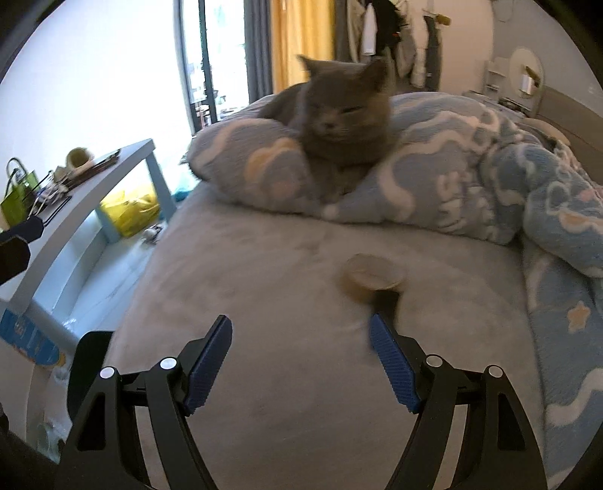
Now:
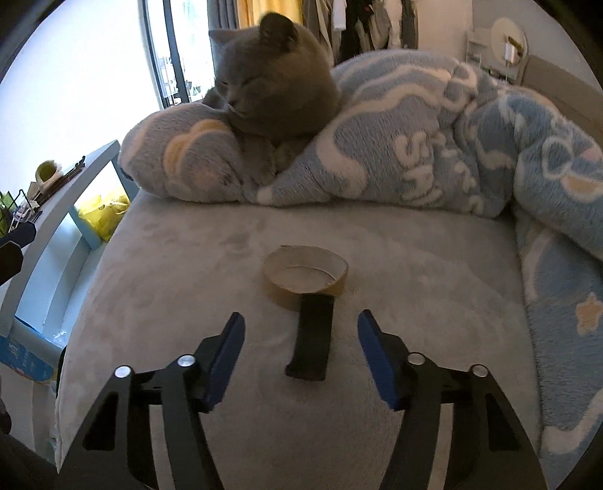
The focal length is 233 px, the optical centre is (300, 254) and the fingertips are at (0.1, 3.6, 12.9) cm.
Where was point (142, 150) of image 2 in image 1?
[223, 155]
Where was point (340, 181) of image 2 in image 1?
[394, 207]
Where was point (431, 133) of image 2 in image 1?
[462, 173]
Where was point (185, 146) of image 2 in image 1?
[268, 158]
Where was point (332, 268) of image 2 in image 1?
[390, 274]
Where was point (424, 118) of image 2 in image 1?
[458, 160]
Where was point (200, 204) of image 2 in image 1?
[266, 212]
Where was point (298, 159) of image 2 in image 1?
[361, 185]
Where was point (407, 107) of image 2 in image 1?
[446, 151]
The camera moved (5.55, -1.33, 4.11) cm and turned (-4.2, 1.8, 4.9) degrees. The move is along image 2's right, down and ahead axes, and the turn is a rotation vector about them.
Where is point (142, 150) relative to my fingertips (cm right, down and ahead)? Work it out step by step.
Same point in image 1: (223, 155)
Lens distortion: too large to triangulate
Depth by eye ≈ 17.1 cm
Right of the camera ≈ -15.5 cm
Down from the camera ≈ -10.1 cm
Offset = (right, down, depth) − fingertips = (-15.5, -10.1, 17.1) − (0.1, 3.6, 12.9) = (-15.6, -13.7, 4.2) cm
If I closed now, would that point be between the fingertips? no
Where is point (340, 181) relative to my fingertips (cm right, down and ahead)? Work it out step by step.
Same point in image 1: (394, 207)
Lens distortion: too large to triangulate
Depth by eye ≈ 19.3 cm
Right of the camera ≈ 3.4 cm
Down from the camera ≈ -6.3 cm
Offset = (right, down, depth) − fingertips = (3.4, -6.3, 19.3) − (0.1, 3.6, 12.9) = (3.3, -9.9, 6.4) cm
If I closed now, would that point be between the fingertips? no
